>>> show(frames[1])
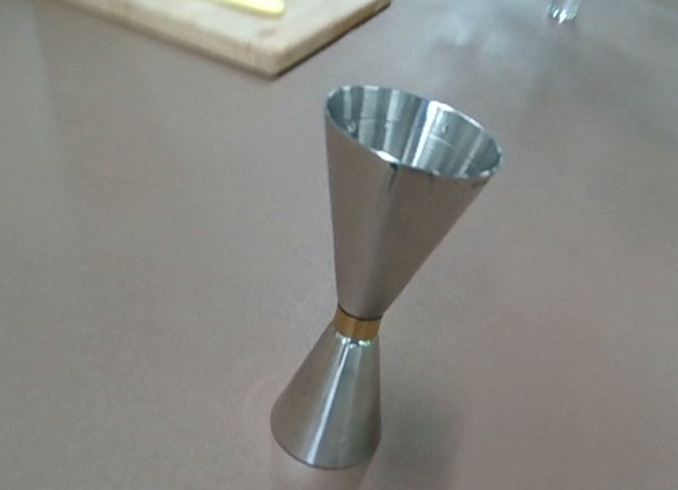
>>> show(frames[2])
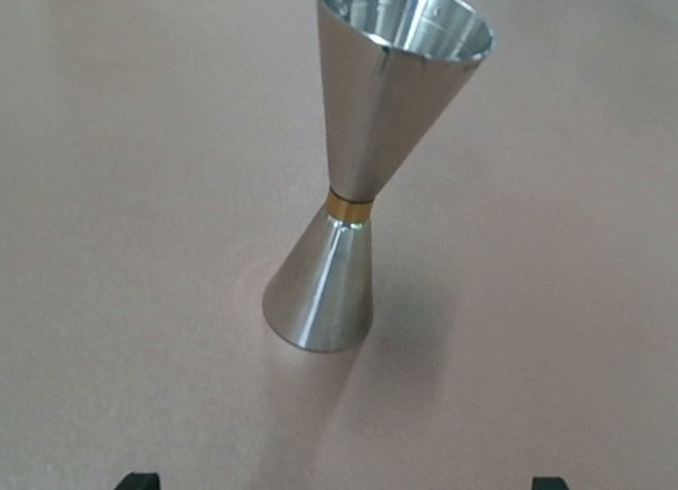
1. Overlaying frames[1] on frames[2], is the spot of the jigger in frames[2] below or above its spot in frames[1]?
above
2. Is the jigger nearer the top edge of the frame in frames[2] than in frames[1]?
yes
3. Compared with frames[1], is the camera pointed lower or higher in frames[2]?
lower
